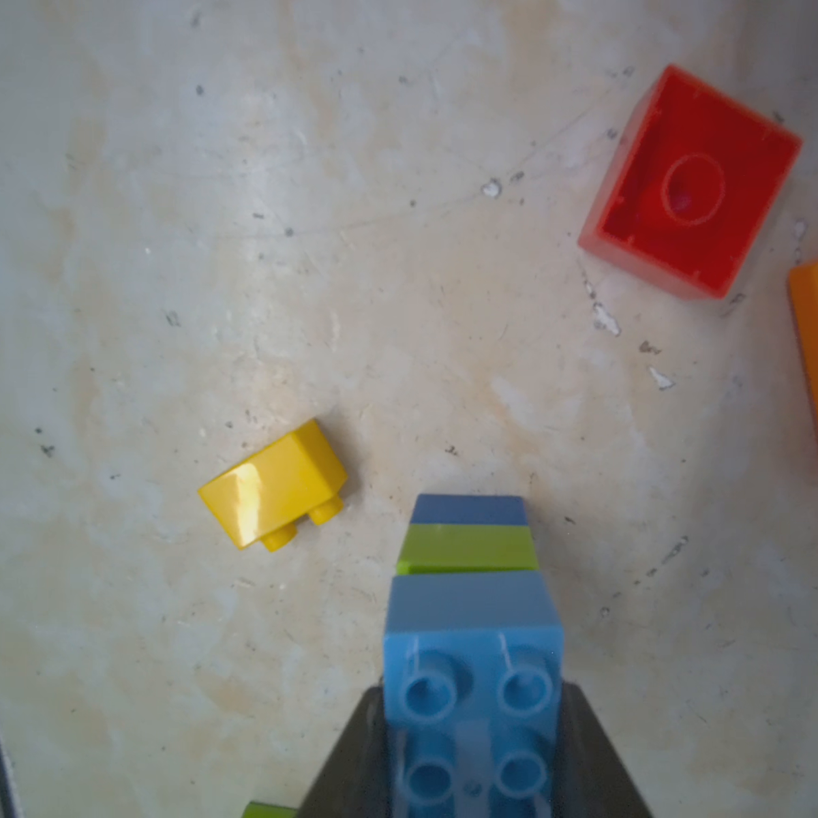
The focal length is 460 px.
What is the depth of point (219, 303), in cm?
12.5
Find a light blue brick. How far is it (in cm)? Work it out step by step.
Position in the image: (473, 628)
Opposite edges: (384, 694), (559, 694)
Apparent size = 559 − 384 = 175 px
Actual size ≈ 3.1 cm
Depth = focal length × actual size / apparent size = 460 × 3.1 / 175 = 8.1 cm
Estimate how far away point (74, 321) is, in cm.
12.6
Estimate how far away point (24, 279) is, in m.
0.124
